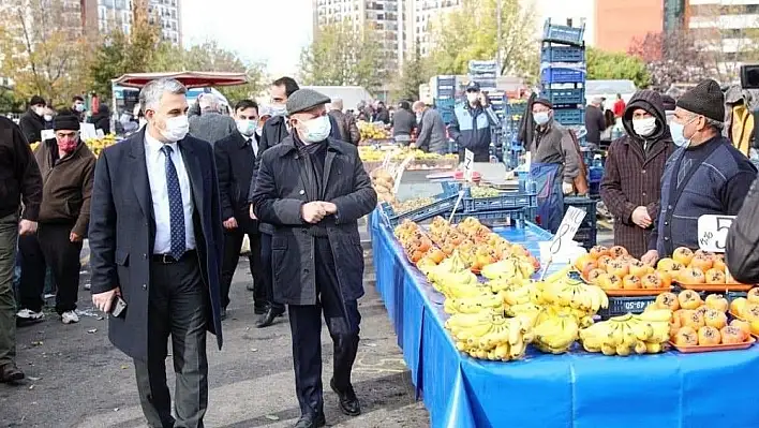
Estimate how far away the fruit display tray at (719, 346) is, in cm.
334.2
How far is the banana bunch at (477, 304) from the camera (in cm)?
370.2
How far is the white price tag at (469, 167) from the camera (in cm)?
843.8
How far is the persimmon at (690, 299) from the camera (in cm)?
360.7
